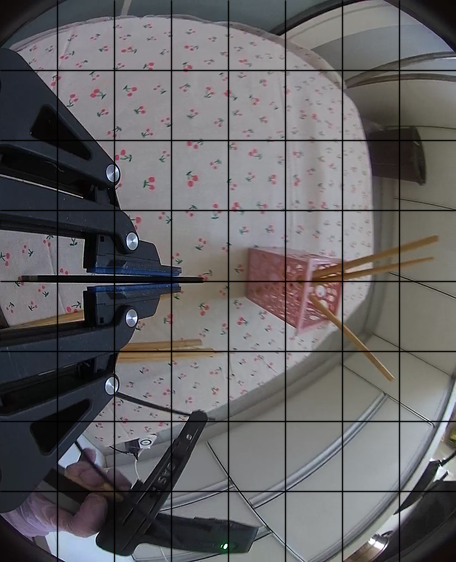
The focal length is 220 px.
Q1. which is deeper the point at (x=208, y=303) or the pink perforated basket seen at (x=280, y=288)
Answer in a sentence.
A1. The point at (x=208, y=303) is farther.

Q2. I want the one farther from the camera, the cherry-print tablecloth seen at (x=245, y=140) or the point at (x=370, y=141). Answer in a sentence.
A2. My answer is the point at (x=370, y=141).

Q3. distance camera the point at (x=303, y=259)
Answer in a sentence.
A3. The camera is 19.4 cm from the point at (x=303, y=259).

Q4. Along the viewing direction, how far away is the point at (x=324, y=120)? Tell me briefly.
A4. Estimated at 26.3 cm.

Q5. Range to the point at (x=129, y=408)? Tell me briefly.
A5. About 25.2 cm.

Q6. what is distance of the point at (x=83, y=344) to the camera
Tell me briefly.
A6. Somewhere near 5.1 cm.

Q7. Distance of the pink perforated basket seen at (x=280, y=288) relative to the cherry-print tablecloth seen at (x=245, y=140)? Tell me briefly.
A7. Approximately 18.2 cm.

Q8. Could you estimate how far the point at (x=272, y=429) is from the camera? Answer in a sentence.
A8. The camera is 66.5 cm from the point at (x=272, y=429).

